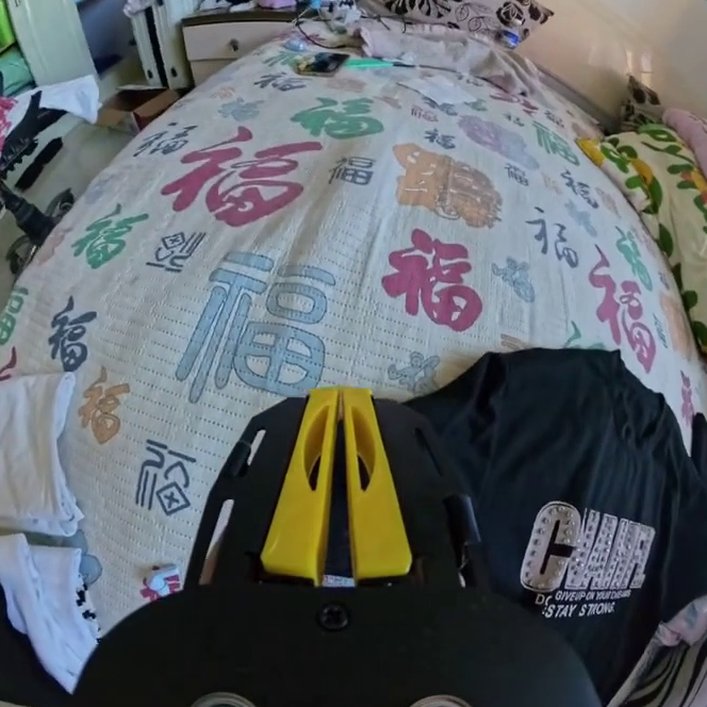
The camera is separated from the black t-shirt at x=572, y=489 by 0.313 metres.
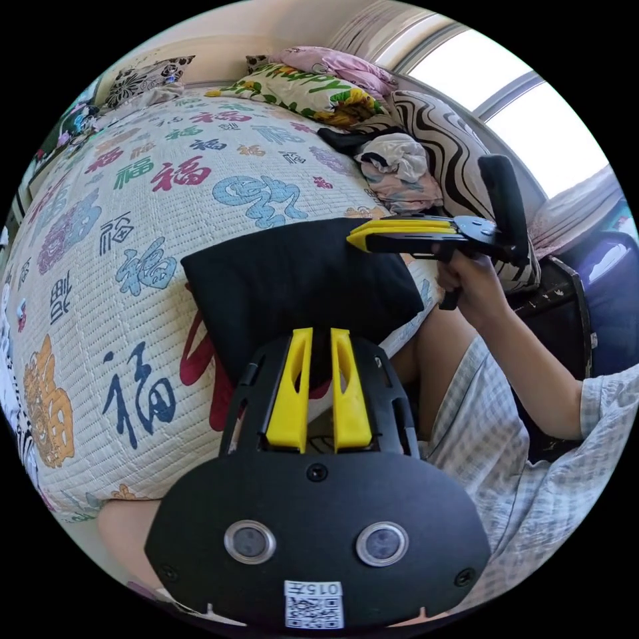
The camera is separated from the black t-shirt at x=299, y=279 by 0.222 metres.
